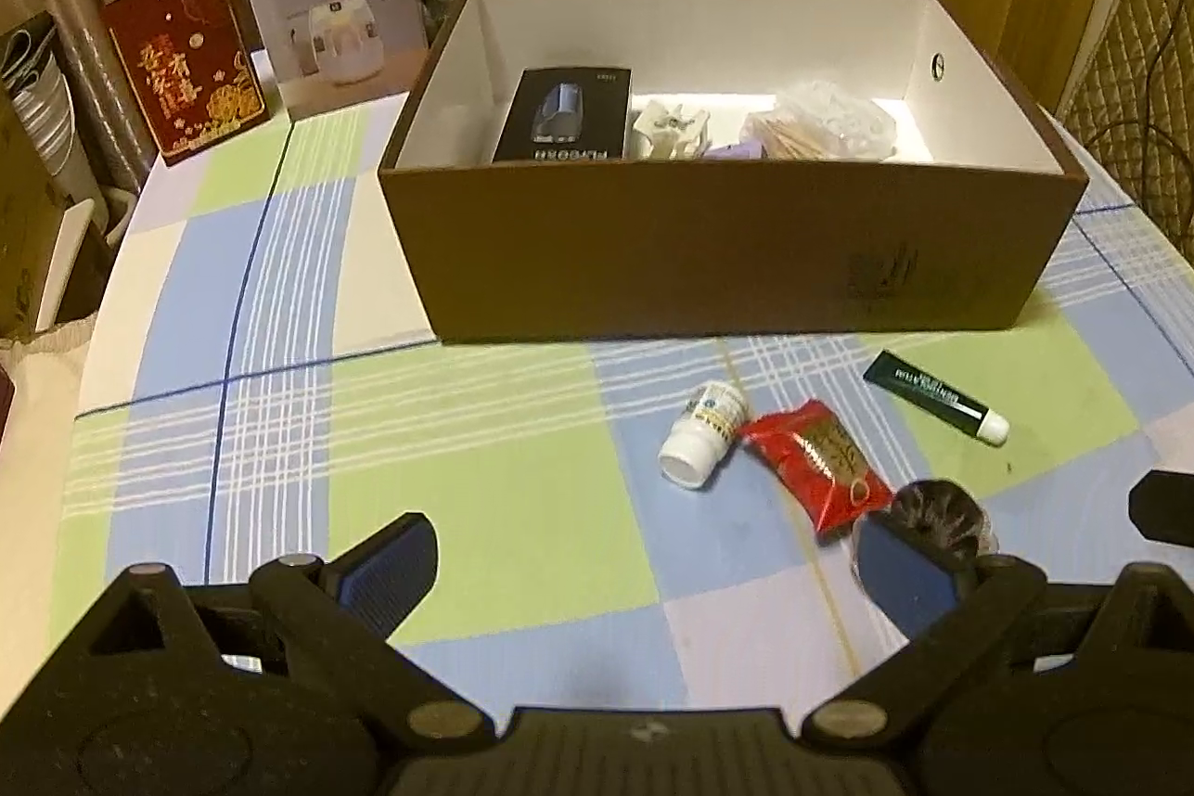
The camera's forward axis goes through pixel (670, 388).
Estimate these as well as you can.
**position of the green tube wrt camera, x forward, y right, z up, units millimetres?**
340, 148, -21

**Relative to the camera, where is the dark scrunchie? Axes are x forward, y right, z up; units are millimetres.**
269, 124, -66

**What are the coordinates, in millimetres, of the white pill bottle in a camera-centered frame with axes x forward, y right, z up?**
311, 26, -37

